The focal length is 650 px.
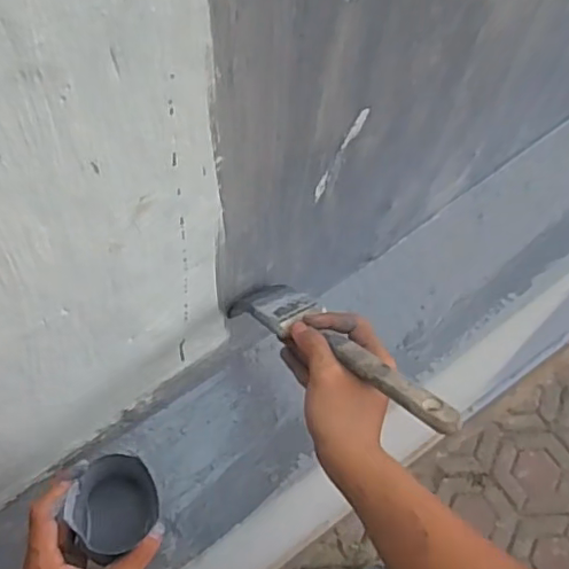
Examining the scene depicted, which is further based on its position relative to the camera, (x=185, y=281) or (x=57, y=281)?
(x=185, y=281)

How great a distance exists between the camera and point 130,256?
0.451m

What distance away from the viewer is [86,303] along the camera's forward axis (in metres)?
0.459

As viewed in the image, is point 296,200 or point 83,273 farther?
point 296,200

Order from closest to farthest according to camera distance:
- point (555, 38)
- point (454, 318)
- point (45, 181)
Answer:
point (45, 181), point (555, 38), point (454, 318)

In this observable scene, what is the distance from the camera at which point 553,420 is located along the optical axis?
5.132 feet

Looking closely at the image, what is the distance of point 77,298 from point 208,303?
162 millimetres

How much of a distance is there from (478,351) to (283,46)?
3.862 feet

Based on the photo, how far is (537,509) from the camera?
1.467 metres

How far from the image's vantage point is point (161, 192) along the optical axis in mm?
427

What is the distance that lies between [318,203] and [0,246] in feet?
0.986

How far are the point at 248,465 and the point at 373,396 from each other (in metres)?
0.251

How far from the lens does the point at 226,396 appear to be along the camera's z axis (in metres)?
0.715

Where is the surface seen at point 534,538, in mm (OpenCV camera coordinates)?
(560, 573, 1438)

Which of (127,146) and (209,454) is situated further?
(209,454)

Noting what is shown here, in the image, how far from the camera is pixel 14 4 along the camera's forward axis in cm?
27.2

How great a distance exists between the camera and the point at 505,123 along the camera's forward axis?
0.758 metres

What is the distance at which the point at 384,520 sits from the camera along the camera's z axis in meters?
0.467

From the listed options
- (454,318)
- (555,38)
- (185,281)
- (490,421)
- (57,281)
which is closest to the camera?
(57,281)

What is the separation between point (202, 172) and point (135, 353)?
20.2 centimetres

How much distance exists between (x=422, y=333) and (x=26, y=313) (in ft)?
1.600

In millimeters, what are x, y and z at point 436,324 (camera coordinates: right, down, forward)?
(180, 49, 782)

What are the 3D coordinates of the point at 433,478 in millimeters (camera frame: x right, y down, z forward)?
(344, 453, 1485)
